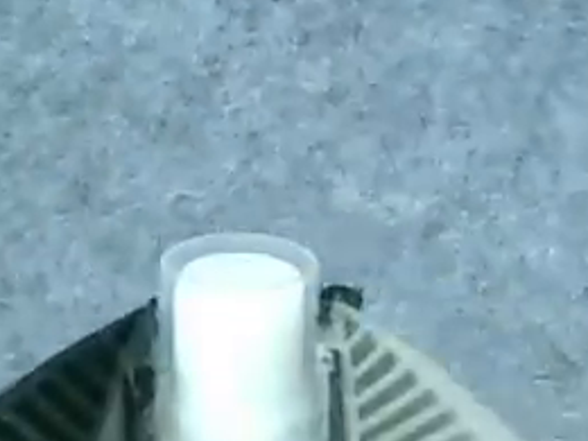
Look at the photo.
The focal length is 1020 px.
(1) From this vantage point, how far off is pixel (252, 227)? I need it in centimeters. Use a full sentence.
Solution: The range from the camera to pixel (252, 227) is 22.3 centimeters.
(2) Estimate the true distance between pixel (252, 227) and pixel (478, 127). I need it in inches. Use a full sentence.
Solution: Measured in 3D, the distance from pixel (252, 227) to pixel (478, 127) is 2.1 inches.
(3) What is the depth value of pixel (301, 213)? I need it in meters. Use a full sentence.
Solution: Looking through the camera, pixel (301, 213) is about 0.221 meters away.
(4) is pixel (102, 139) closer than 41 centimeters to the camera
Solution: yes
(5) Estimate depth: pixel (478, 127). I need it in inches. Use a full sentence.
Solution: Seen from the camera, pixel (478, 127) lies at a depth of 8.2 inches.
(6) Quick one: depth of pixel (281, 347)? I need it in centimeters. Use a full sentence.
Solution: Pixel (281, 347) sits 12.5 centimeters from the camera.
